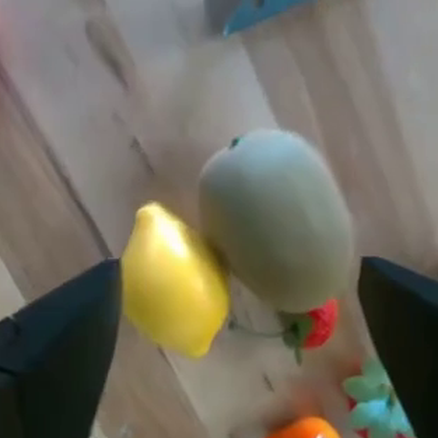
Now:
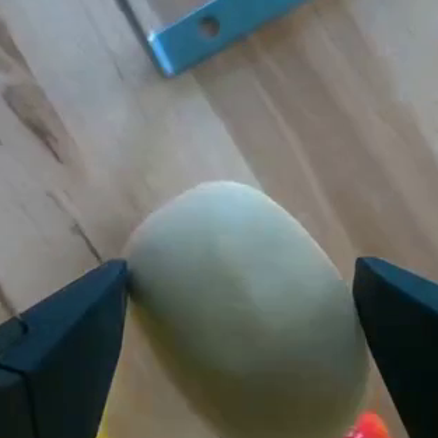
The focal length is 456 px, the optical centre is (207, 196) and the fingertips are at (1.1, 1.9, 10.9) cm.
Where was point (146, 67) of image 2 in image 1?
[203, 25]
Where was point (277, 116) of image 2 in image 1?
[297, 77]
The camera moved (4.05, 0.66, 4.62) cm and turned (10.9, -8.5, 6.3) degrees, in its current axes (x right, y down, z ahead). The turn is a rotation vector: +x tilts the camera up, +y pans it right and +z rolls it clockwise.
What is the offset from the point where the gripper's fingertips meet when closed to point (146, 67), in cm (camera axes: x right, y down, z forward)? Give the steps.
In image 1: (203, 25)
Lens distortion: small
Without the rotation = (203, 25) rotated by (-10.9, 8.5, -6.3) degrees = (256, 115)
Disparity in x = 256 - 146 = 110 px
Pixels from centre = 256 - 207 = 49 px
Depth = (focal length * move right - pixels from centre * move ahead) / disparity = (456 * 4.05 - 49 * 4.62) / 110 = (1846.8 - 226.38) / 110 = 1620.42 / 110 = 14.7 cm
Right of the camera = (x - centre x) * depth / focal length = (146 - 207) * 14.7 / 456 = -2.0 cm
Down from the camera = (y - centre y) * depth / focal length = (67 - 196) * 14.7 / 456 = -4.2 cm
Offset = (right, down, depth) - fingertips = (-2.0, -4.2, 14.7) - (1.1, 1.9, 10.9) = (-3.1, -6.1, 3.8) cm
Between the fingers? no
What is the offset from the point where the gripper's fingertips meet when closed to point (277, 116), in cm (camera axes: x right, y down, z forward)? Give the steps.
In image 1: (297, 77)
Lens distortion: small
Without the rotation = (297, 77) rotated by (-10.9, 8.5, -6.3) degrees = (357, 151)
Disparity in x = 357 - 277 = 80 px
Pixels from centre = 357 - 207 = 150 px
Depth = (focal length * move right - pixels from centre * move ahead) / disparity = (456 * 4.05 - 150 * 4.62) / 80 = (1846.8 - 693) / 80 = 1153.8 / 80 = 14.4 cm
Right of the camera = (x - centre x) * depth / focal length = (277 - 207) * 14.4 / 456 = 2.2 cm
Down from the camera = (y - centre y) * depth / focal length = (116 - 196) * 14.4 / 456 = -2.5 cm
Offset = (right, down, depth) - fingertips = (2.2, -2.5, 14.4) - (1.1, 1.9, 10.9) = (1.1, -4.4, 3.5) cm
Between the fingers? no
